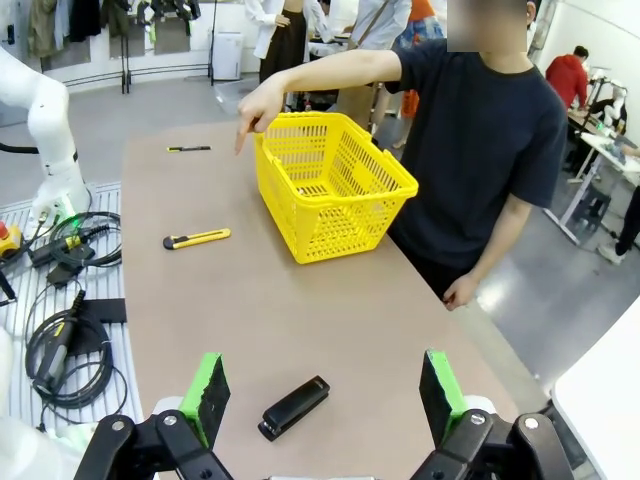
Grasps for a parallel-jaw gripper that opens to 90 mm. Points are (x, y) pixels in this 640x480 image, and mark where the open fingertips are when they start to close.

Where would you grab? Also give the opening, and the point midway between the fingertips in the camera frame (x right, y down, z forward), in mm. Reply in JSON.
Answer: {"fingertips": [[279, 395], [308, 426]], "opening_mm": 66, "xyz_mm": [-39, 240, 505]}

